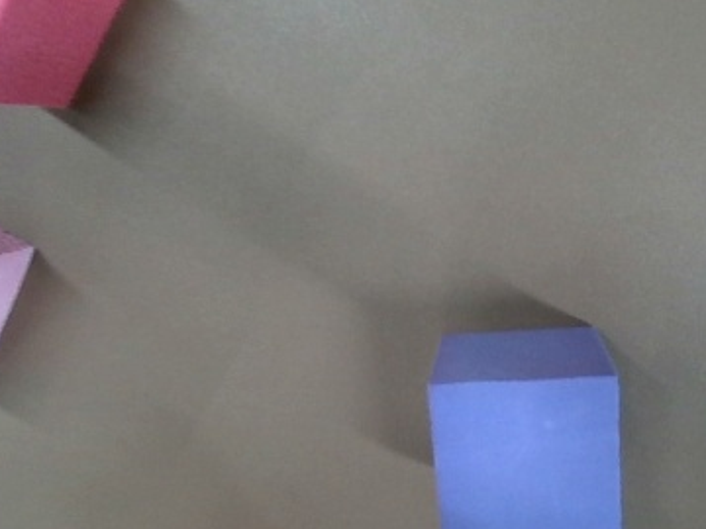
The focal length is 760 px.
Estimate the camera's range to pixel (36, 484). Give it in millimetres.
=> Close to 342 millimetres.
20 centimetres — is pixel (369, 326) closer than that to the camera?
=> No.
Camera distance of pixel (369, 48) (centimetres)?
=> Roughly 28.3 centimetres from the viewpoint.
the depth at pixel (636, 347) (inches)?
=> It's 11.1 inches away.
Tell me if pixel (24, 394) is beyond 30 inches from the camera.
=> No.
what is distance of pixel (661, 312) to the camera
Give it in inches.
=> About 11.0 inches from the camera.
